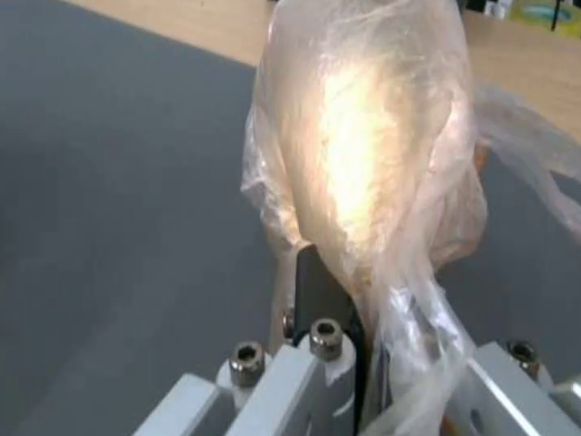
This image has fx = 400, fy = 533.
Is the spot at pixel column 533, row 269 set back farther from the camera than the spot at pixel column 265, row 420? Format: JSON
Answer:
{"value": true}
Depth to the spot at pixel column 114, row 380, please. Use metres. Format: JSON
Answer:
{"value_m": 0.166}
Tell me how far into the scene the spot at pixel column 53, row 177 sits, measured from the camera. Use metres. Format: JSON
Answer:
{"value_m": 0.245}
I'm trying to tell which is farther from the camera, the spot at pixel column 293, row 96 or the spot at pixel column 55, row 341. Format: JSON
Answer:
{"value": "spot at pixel column 55, row 341"}
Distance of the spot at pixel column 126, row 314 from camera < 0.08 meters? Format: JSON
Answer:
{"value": false}
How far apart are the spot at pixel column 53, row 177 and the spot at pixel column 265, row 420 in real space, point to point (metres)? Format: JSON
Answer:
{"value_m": 0.224}
